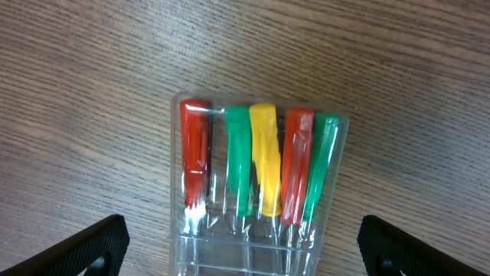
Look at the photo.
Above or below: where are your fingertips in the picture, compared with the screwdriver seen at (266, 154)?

below

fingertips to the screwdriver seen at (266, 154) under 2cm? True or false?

false

